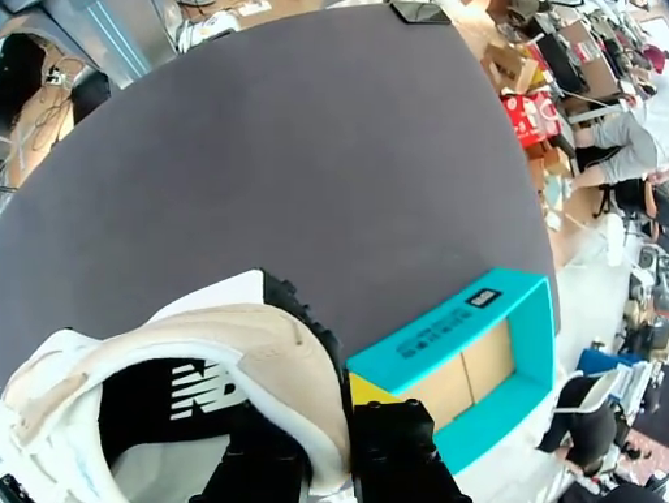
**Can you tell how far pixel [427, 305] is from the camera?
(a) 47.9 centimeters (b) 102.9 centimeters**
a

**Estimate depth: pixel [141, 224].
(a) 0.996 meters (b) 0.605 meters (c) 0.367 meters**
c

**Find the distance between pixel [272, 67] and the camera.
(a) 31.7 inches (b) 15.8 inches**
b

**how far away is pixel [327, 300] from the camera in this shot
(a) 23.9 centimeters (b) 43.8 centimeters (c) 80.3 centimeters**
b

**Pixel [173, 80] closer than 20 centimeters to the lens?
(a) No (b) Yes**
a

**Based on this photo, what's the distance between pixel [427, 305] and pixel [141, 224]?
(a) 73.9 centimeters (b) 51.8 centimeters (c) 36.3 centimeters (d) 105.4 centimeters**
b

